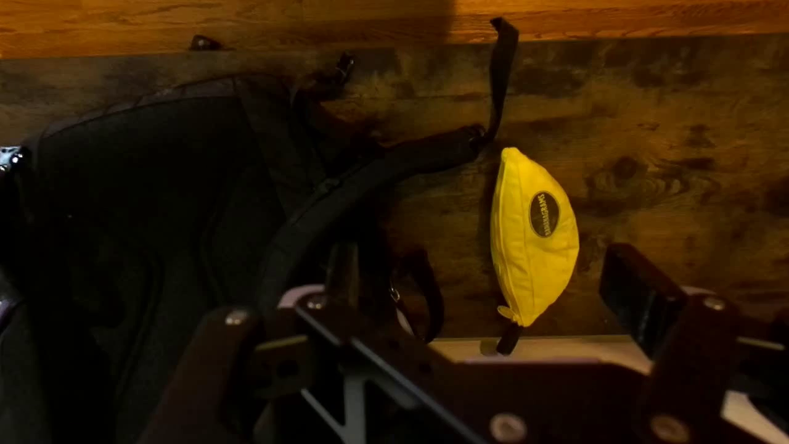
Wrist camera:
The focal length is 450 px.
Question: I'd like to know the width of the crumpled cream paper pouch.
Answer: Can't see any crumpled cream paper pouch

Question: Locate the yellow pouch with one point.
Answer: [532, 241]

